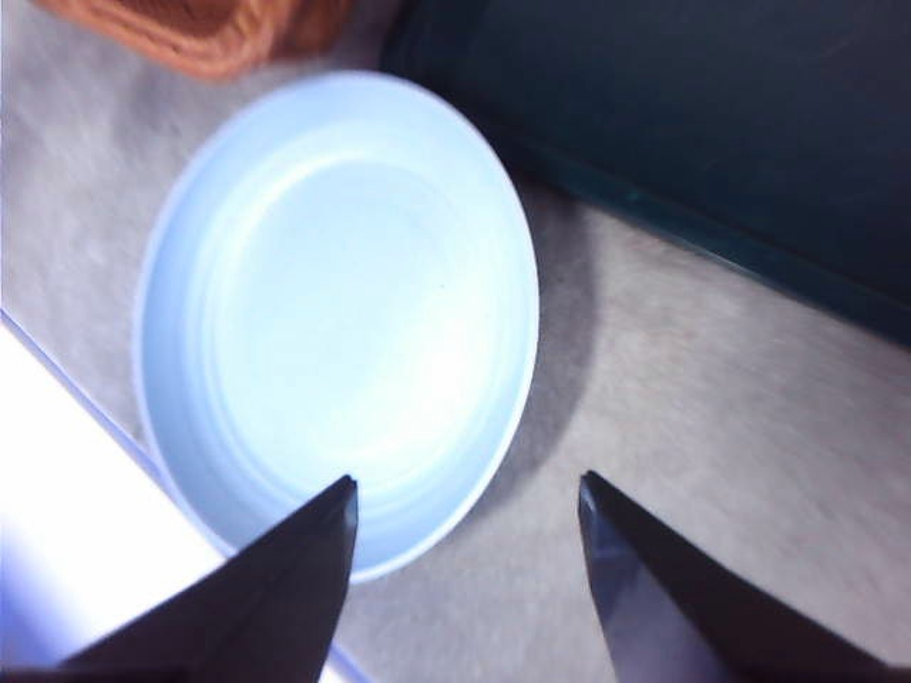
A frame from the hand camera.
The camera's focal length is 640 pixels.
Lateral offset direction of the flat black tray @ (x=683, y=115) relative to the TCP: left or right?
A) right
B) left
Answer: A)
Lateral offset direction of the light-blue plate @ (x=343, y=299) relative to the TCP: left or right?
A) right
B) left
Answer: B)
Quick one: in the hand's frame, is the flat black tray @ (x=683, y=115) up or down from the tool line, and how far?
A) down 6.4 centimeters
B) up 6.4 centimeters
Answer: B)
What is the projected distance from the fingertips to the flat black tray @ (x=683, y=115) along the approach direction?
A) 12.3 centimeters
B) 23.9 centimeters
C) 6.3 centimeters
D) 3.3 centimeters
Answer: A)
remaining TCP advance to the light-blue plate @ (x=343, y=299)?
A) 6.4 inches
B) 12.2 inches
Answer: A)
